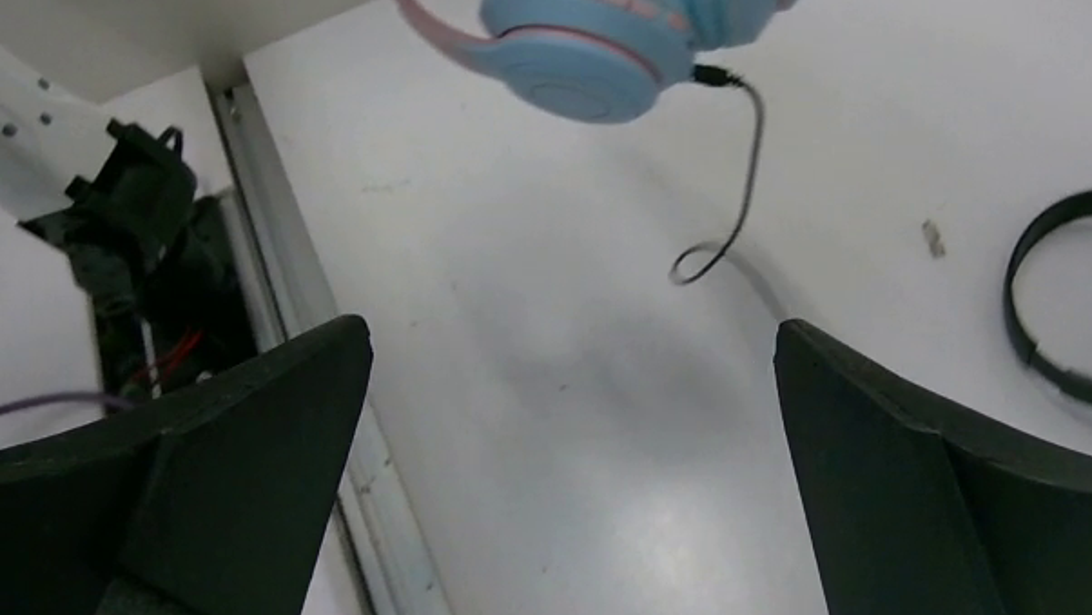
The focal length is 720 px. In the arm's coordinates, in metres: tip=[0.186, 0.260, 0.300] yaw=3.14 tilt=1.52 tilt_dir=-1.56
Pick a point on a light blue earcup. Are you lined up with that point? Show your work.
Light blue earcup: at (586, 15)
Where the gripper would land if lowered vertically: (665, 600)
Offset right in the picture ≈ -0.002 m
Offset up in the picture ≈ 0.146 m
Picture right, in the arm's axes = (cos(yaw), sin(yaw)) = (cos(3.14), sin(3.14)) = (-1.000, 0.002)
Picture up, in the arm's axes = (-sin(yaw), cos(yaw)) = (-0.002, -1.000)
Move = offset right · picture right + offset up · picture up = -0.002 · (-1.000, 0.002) + 0.146 · (-0.002, -1.000) = (0.002, -0.146) m
Target = tip + move = (0.186, 0.260) + (0.002, -0.146) = (0.188, 0.114) m
Length of the move = √(0.002² + (-0.146)²) = 0.146 m
Lined up (within 0.02 m)? 0.146 ≥ 0.02, so no
